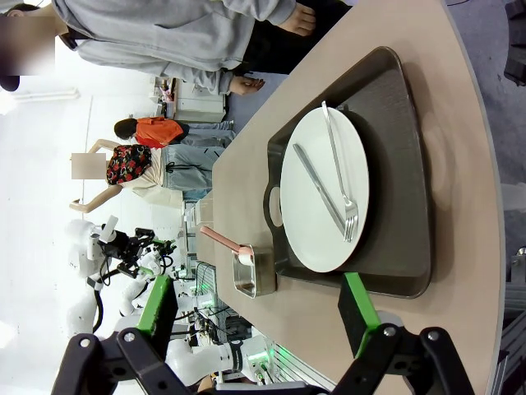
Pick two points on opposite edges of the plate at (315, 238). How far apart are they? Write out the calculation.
Actual size ≈ 23.1 cm
Opposite edges: (325, 121), (325, 271)
Size in pixels = 271 - 121 = 150 px
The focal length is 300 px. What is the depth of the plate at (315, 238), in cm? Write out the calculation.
Depth = focal length × actual size / size in pixels = 300 × 23.1 / 150 = 46.2 cm
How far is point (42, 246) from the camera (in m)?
3.803
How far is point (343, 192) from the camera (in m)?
0.398
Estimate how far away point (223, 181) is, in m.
1.119
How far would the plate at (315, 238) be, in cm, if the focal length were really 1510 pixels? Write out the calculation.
Depth = focal length × actual size / size in pixels = 1510 × 23.1 / 150 = 232.5 cm
